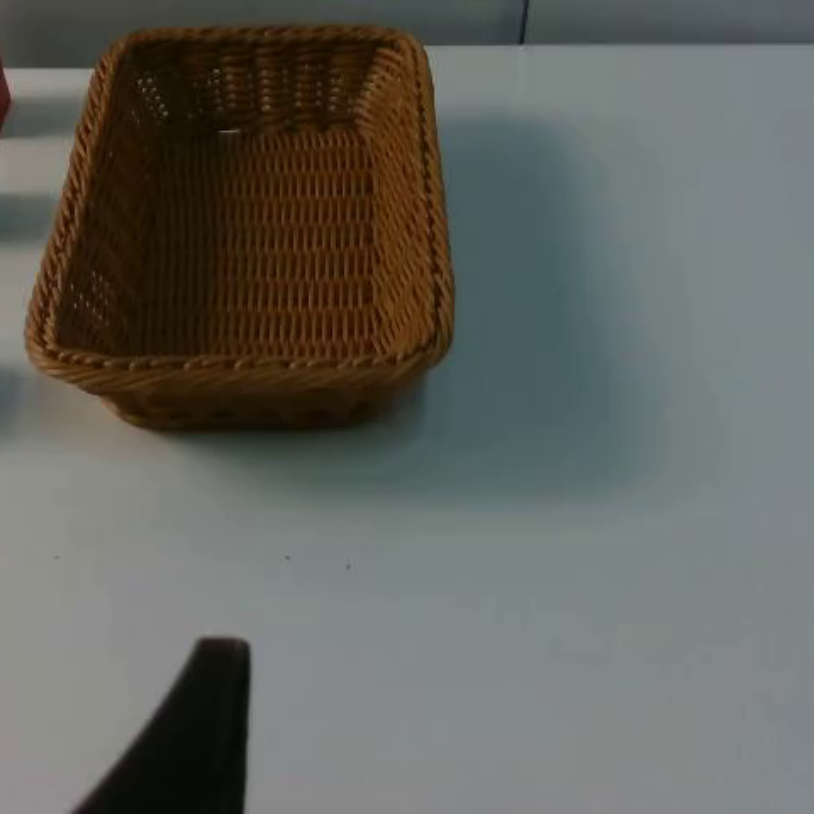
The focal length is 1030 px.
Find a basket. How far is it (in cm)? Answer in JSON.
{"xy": [241, 367], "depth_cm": 45.8}
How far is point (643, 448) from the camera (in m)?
0.503
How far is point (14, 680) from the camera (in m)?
0.434
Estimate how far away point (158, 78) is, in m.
0.655
